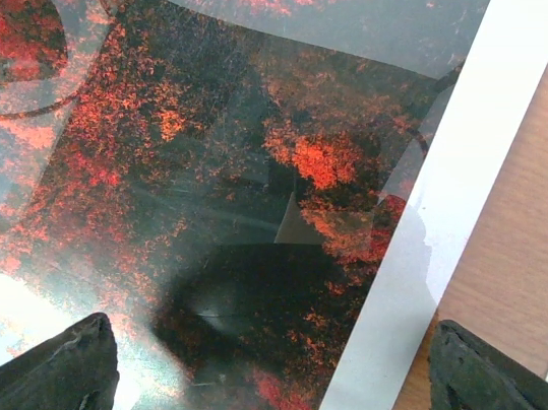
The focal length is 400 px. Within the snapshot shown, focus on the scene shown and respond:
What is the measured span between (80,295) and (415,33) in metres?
0.110

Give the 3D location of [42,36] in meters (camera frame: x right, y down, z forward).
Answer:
(-0.064, -0.047, 0.106)

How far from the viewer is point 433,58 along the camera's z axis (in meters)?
0.093

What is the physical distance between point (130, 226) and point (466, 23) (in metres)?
0.096

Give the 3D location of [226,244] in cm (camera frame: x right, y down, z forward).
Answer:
(-1.2, 1.0, 10.1)

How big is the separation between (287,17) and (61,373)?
92 mm

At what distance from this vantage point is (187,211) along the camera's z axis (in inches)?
4.03

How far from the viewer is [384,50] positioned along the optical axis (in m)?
0.095

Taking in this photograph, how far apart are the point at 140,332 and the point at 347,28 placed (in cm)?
9.4

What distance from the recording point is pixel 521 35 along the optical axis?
8.9 cm

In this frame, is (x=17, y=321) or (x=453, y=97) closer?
(x=453, y=97)

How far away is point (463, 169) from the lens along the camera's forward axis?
0.093 metres

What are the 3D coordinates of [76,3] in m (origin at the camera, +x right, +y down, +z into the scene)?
(-0.053, -0.054, 0.104)

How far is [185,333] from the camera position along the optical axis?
104mm

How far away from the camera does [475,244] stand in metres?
0.094

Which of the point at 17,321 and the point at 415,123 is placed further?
the point at 17,321

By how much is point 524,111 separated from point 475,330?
5.2 centimetres

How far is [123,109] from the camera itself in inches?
4.10

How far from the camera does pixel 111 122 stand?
105 mm

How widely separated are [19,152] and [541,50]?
135mm
